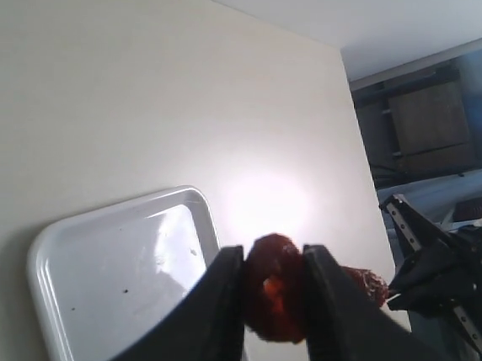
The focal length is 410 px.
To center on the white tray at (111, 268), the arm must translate left.
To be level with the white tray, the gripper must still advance 17.8 cm.
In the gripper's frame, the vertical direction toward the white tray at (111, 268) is down.
